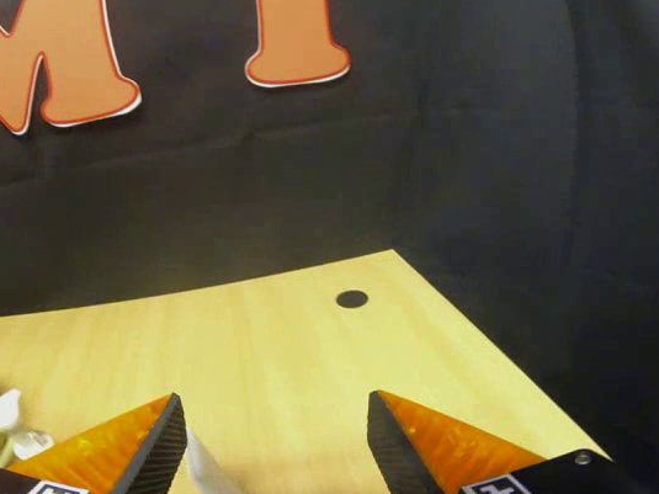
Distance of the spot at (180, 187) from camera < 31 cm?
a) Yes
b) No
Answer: b) No
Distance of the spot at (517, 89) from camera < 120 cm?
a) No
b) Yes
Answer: b) Yes
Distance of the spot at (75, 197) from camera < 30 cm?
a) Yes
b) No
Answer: b) No
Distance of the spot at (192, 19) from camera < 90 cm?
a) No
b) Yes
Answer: b) Yes
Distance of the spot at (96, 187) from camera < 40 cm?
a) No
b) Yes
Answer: a) No
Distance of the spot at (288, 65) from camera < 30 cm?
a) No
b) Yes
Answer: a) No
